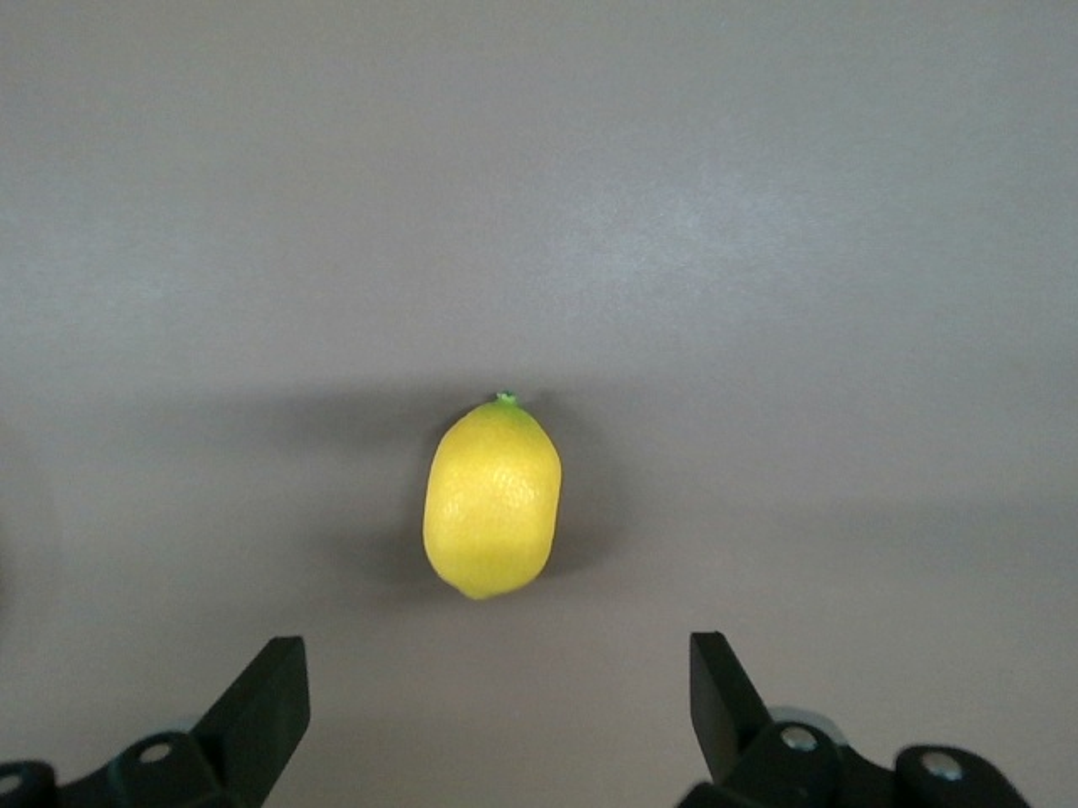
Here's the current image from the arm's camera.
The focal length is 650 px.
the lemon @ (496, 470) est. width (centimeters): 5.4
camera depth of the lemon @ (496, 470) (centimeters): 26.7
